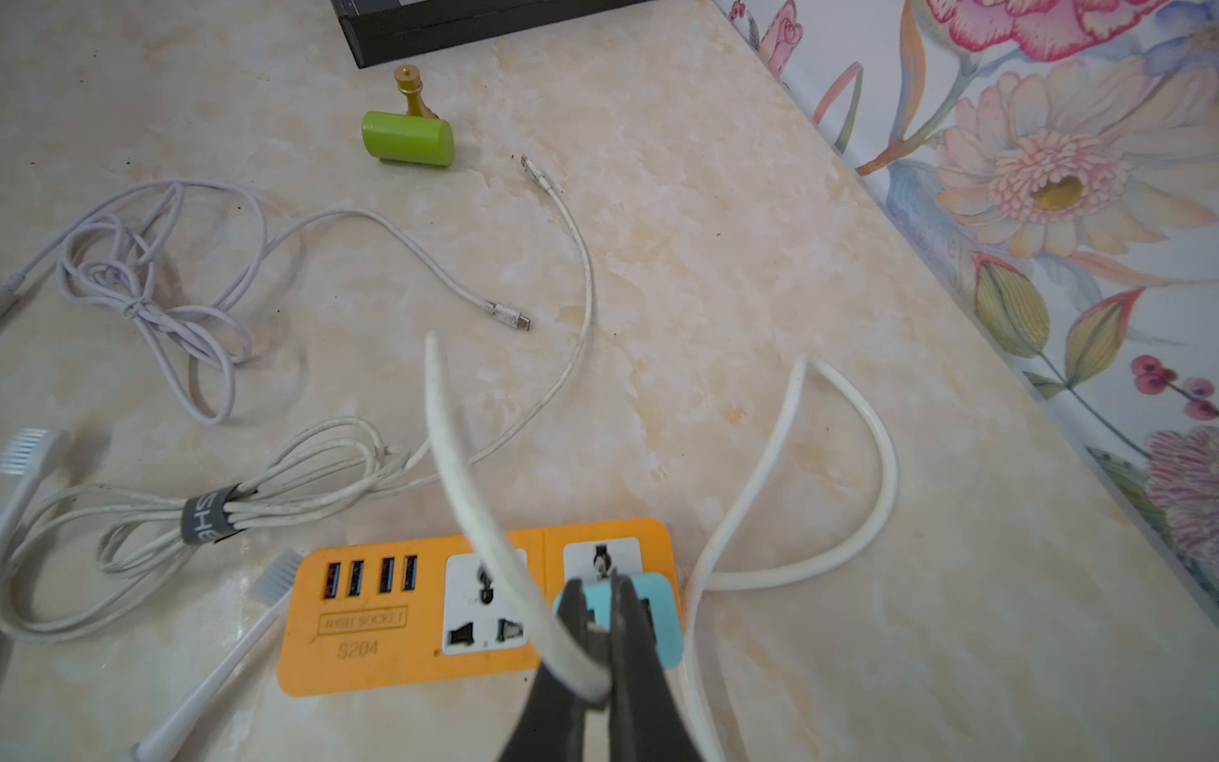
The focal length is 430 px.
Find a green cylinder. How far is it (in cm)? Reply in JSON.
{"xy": [400, 138], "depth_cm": 30.6}
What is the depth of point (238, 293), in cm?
25.0
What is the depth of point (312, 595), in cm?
17.0
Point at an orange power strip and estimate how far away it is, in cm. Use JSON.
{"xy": [400, 614], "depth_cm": 16.8}
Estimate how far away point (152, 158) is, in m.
0.318
